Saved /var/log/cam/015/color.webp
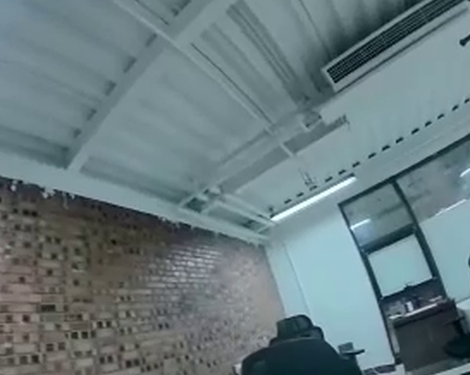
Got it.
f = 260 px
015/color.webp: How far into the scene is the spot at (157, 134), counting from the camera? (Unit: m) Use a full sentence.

The distance between the lens and the spot at (157, 134) is 3.55 m.

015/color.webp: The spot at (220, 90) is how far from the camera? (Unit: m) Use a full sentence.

The depth of the spot at (220, 90) is 3.33 m.

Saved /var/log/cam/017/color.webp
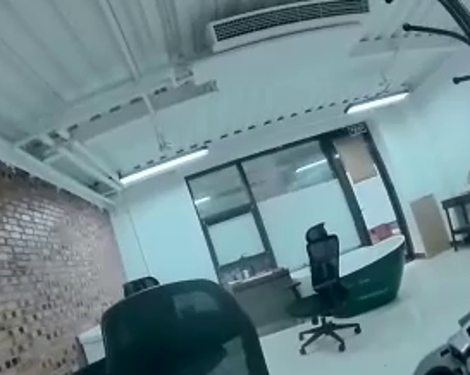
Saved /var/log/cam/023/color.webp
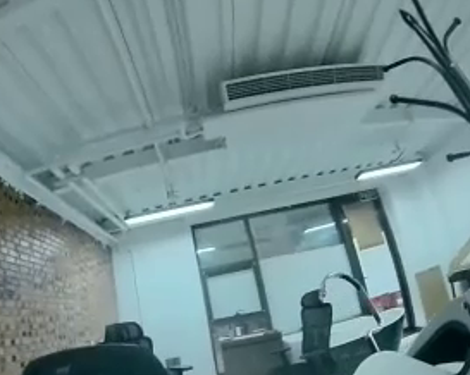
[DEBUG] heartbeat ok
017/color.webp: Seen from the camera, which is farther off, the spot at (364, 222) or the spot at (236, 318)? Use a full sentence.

Of the spot at (364, 222) and the spot at (236, 318), the one farther from the camera is the spot at (364, 222).

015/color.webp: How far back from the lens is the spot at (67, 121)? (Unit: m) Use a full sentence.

The camera is separated from the spot at (67, 121) by 2.79 m.

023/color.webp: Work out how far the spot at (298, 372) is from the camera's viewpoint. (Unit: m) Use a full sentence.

The photo places the spot at (298, 372) at a depth of 3.12 m.

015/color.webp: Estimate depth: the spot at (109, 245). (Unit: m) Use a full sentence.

Along the camera's viewing axis, the spot at (109, 245) is 2.89 m out.

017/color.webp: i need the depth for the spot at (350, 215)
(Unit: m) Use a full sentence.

The spot at (350, 215) has a depth from the camera of 6.94 m.

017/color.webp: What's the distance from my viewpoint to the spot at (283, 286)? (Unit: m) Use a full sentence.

From where the picture was taken, the spot at (283, 286) is about 4.77 m away.

